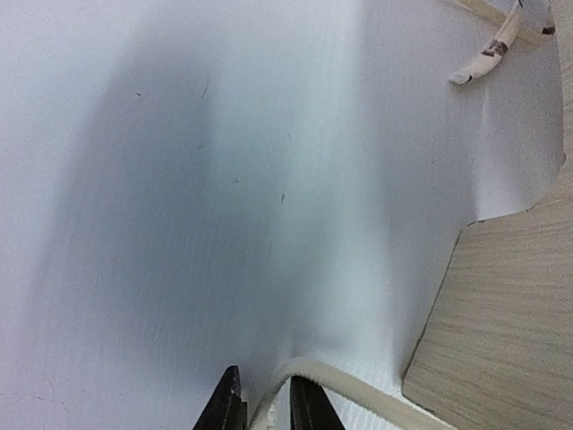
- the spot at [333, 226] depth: 11.3 centimeters
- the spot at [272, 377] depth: 10.0 centimeters
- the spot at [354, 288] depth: 11.2 centimeters
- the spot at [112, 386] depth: 8.7 centimeters
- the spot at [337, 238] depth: 11.3 centimeters
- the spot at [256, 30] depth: 11.9 centimeters
